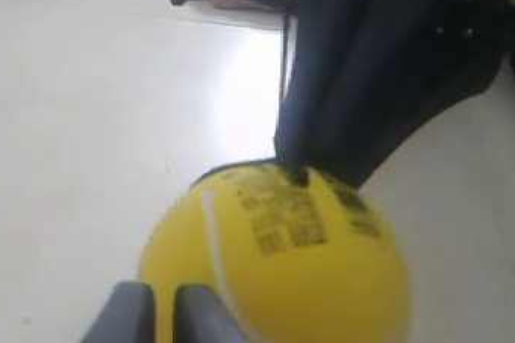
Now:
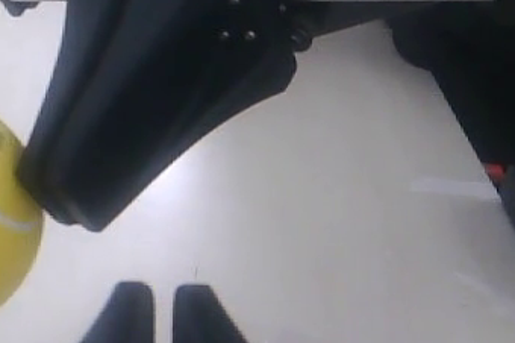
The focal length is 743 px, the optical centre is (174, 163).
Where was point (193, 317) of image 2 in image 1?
on the gripper
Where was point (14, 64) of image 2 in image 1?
[139, 82]
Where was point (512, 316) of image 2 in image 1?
out of view
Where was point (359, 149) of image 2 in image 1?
[475, 172]
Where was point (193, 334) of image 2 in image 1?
on the gripper
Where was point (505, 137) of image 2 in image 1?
out of view
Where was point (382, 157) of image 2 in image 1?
[499, 180]
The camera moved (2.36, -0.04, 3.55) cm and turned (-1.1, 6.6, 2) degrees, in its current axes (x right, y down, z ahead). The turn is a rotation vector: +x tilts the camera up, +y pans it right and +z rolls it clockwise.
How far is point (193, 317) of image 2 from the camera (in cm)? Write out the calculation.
Match in image 1: it moves with the camera, so can't triangulate
Depth by eye ≈ 10.4 cm
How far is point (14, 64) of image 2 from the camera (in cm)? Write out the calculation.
Match in image 1: (139, 82)
Lens distortion: small
With the camera's turn undone = (139, 82) rotated by (1.1, -6.6, -2) degrees = (49, 69)
Disparity in x = 49 − 14 = 35 px
Pixels from centre = 49 − 174 = -125 px
Depth = (focal length × move right − pixels from centre × move ahead) / disparity = (743 × 2.36 − (-125) × 3.55) / 35 = (1753.48 − (-443.75)) / 35 = 2197.23 / 35 = 62.8 cm
